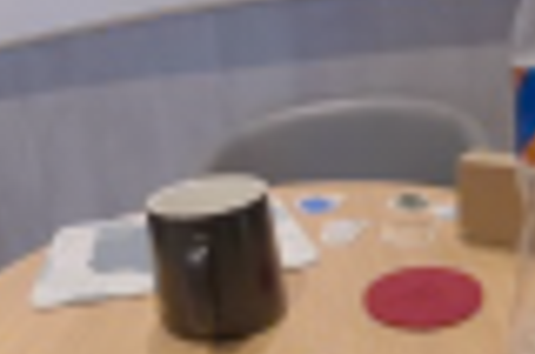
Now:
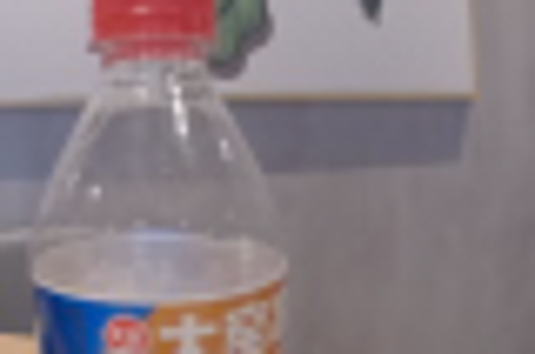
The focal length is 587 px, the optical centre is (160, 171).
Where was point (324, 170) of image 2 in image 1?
out of view
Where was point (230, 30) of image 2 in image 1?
out of view
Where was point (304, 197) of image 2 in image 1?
out of view
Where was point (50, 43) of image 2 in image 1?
out of view
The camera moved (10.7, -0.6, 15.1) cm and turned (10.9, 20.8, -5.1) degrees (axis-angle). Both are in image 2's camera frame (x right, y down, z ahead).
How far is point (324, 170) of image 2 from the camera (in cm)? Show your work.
Match in image 1: out of view, so can't triangulate
Estimated depth ≈ 131.8 cm
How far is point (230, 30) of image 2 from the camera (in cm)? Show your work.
Match in image 1: out of view, so can't triangulate
Estimated depth ≈ 123.7 cm
